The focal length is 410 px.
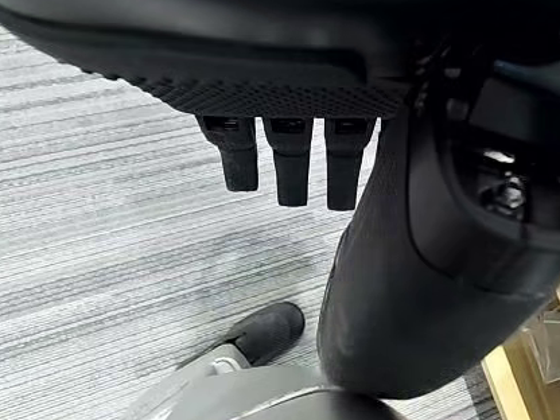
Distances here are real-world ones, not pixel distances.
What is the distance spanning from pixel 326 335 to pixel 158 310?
0.503 metres

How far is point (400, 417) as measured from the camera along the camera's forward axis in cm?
9.5

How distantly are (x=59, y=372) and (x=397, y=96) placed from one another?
593mm

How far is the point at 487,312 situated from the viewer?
0.195 feet

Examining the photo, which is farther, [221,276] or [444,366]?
[221,276]

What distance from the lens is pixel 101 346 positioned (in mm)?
548

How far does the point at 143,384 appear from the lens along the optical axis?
0.545 m

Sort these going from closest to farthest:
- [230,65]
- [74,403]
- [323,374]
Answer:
[230,65] < [323,374] < [74,403]

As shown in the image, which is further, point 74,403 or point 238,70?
point 74,403

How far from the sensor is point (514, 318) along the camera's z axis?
0.198ft

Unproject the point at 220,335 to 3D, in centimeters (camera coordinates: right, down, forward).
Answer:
(-7.6, 16.5, 56.1)

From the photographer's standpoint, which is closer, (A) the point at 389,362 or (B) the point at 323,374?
(A) the point at 389,362

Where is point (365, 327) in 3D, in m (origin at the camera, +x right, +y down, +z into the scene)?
(0.017, 0.022, 0.078)

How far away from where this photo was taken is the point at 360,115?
77 mm

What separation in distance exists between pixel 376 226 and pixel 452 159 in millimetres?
20

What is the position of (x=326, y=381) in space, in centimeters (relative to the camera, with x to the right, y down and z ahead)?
(1.2, 4.2, 10.3)

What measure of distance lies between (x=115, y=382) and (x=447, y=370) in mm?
553

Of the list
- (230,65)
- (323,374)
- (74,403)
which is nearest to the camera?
(230,65)

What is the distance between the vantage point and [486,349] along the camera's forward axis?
0.224ft

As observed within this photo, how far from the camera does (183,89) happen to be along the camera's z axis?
0.243 feet

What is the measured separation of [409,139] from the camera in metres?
0.059

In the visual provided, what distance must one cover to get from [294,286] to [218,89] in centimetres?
52.5

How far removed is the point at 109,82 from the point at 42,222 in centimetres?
20.8
